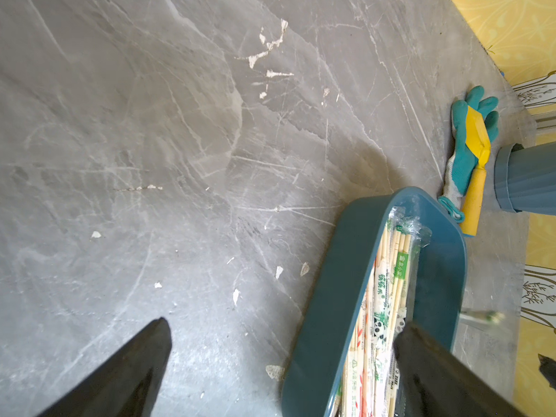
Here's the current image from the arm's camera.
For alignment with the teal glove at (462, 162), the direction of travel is right.
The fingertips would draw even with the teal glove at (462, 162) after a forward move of 29cm.
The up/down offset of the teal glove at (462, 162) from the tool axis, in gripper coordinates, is 3cm down.
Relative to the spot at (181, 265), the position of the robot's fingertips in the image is lower.
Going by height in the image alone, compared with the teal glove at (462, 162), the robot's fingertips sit lower.
